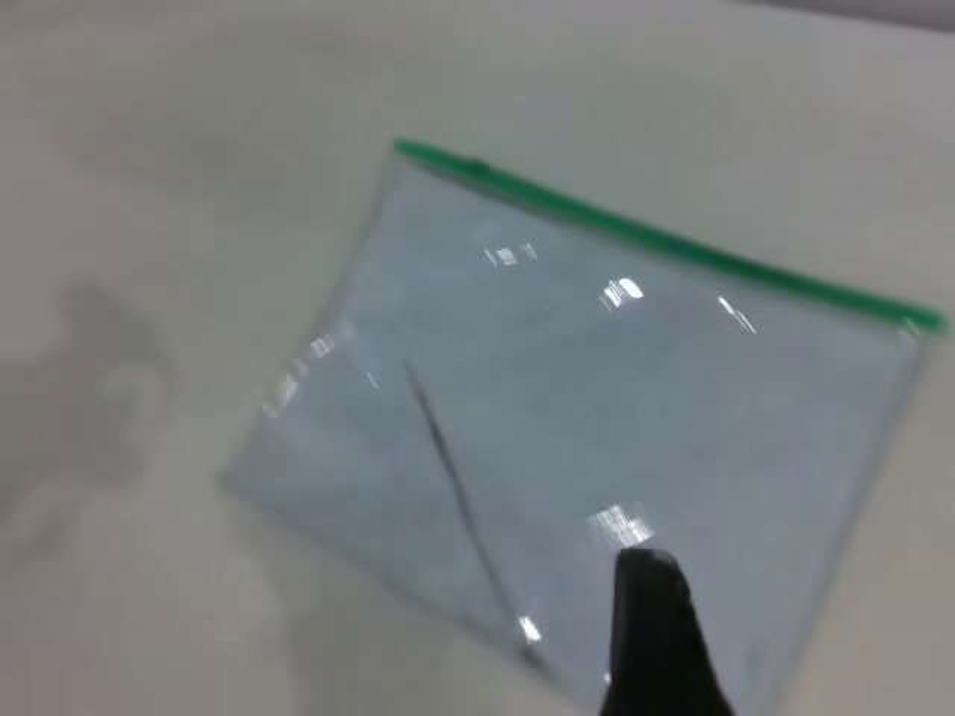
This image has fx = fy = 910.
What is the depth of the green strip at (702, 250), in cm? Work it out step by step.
Actual span ~ 28.7 cm
Endpoints: (397, 151), (943, 329)
Apparent span = sqrt((943 - 397)**2 + (329 - 151)**2) = 574 px
Depth = focal length * actual span / apparent span = 910 * 28.7 / 574 = 45.5 cm
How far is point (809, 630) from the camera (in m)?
0.368
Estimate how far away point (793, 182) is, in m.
0.434
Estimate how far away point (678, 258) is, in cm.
43.8
